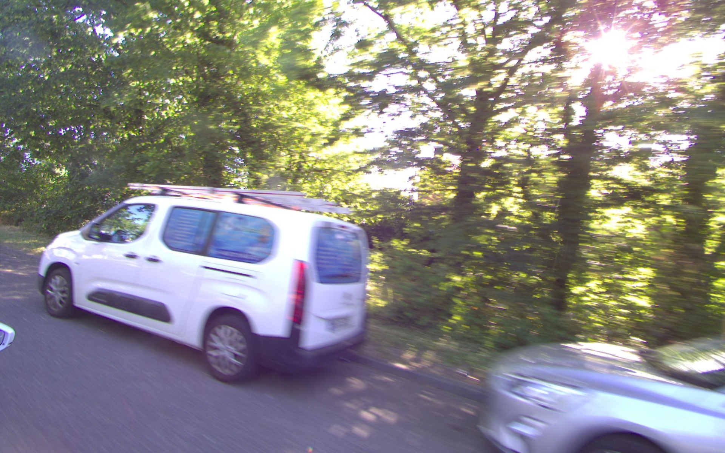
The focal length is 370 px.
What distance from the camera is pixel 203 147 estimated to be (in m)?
10.1

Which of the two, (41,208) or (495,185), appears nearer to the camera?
(495,185)

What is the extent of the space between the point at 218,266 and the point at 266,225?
2.11 feet

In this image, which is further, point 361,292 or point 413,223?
point 413,223

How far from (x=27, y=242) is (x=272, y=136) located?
823cm

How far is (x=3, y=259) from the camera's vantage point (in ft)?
28.4

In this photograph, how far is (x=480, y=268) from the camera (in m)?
6.45

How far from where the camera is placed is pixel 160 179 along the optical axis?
8.43m

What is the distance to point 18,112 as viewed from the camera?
9.10 meters

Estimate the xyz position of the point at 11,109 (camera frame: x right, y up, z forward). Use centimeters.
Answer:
(-892, 310, 943)

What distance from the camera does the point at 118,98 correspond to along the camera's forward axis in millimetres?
7636

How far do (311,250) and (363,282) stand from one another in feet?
4.03

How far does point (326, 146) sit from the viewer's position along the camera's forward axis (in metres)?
6.57

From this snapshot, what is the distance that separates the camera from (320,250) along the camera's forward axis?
12.3 ft

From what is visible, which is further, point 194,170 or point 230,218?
point 194,170

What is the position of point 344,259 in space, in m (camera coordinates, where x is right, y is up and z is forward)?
(-0.22, -0.24, 4.10)

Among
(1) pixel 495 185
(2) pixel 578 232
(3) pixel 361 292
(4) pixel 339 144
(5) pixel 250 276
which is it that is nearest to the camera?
(5) pixel 250 276

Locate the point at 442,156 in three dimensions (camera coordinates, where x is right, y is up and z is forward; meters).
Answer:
(1.44, 1.41, 6.84)

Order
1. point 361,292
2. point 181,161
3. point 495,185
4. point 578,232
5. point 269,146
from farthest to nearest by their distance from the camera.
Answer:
point 269,146 → point 181,161 → point 495,185 → point 578,232 → point 361,292

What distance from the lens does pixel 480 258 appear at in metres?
5.85

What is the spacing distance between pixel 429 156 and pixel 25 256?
10158mm

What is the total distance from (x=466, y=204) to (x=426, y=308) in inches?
77.7

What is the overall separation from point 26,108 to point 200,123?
3.93 metres
